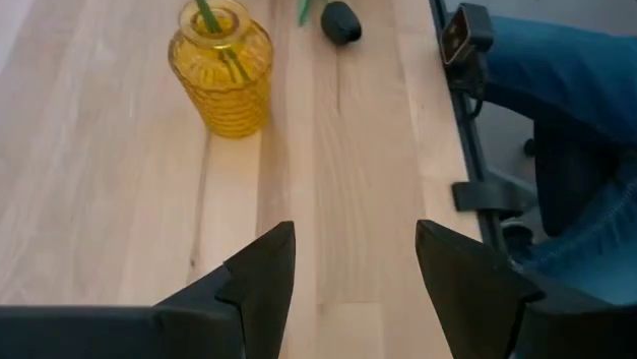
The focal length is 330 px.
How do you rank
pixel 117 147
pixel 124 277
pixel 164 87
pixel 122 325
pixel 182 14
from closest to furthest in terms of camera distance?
pixel 122 325 → pixel 182 14 → pixel 124 277 → pixel 117 147 → pixel 164 87

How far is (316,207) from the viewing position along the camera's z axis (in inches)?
11.29

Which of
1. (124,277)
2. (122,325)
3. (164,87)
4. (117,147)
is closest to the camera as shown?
(122,325)

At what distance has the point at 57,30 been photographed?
1.086 ft

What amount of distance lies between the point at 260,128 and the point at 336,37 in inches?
5.14

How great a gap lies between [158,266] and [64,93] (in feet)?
0.628

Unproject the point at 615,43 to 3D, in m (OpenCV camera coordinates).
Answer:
(0.523, -0.240, 0.570)

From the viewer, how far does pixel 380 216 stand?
0.291 metres

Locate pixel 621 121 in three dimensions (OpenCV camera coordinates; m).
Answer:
(0.540, -0.103, 0.575)

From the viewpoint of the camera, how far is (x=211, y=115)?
0.867 ft

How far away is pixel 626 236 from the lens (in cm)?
52.4

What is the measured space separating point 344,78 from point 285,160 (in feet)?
0.382

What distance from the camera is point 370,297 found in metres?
0.261

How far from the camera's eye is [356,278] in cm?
26.6

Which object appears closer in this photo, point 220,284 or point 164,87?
point 220,284

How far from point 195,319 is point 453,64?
36.3 centimetres

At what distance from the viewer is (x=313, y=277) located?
263 mm

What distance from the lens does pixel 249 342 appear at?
0.220 feet

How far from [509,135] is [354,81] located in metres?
0.960

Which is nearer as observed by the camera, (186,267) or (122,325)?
(122,325)

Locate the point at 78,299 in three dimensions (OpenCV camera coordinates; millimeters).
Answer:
(-173, 86, 236)

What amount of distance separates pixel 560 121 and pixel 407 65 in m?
0.454

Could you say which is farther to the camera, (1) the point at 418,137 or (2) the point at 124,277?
(1) the point at 418,137
